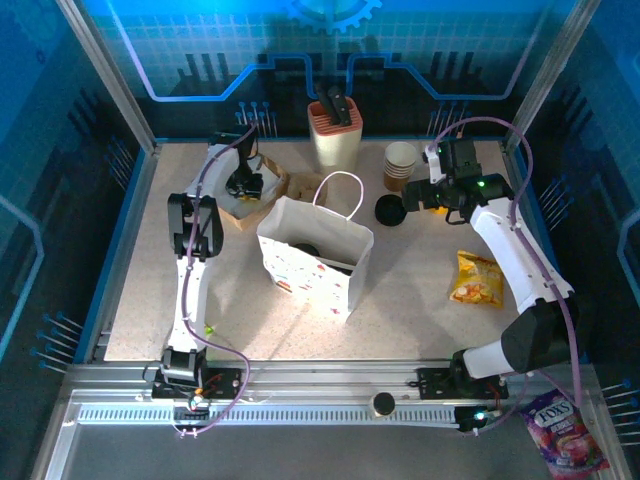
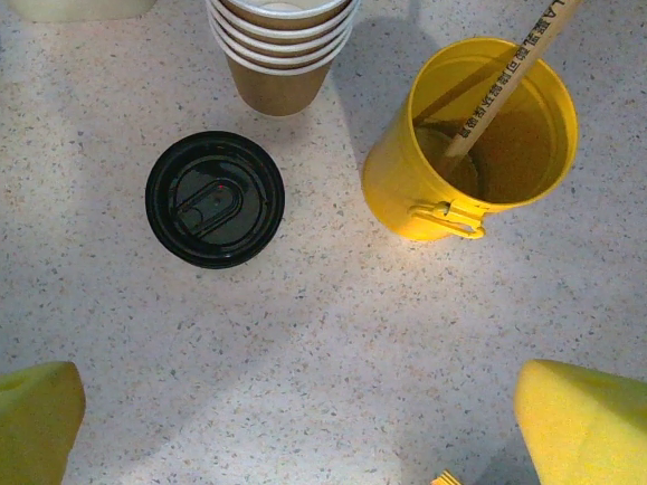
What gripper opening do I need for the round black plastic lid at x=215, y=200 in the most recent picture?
9 centimeters
